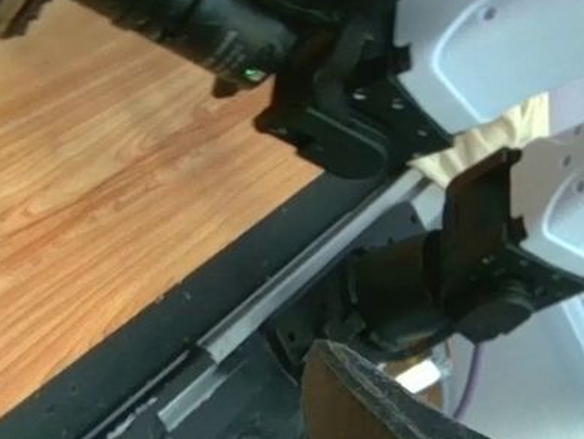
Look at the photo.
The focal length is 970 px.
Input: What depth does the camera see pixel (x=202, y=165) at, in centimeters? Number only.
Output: 57.9
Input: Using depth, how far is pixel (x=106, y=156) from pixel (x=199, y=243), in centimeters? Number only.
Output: 7.8
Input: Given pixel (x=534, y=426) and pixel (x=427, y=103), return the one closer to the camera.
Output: pixel (x=427, y=103)
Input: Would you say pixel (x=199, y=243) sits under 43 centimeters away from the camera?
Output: no
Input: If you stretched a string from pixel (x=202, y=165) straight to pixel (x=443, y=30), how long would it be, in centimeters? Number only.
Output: 20.5
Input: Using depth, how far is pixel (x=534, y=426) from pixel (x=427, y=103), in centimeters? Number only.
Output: 42.7
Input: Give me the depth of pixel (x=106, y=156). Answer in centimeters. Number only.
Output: 51.8
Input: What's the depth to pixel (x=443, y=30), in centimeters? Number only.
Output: 41.4
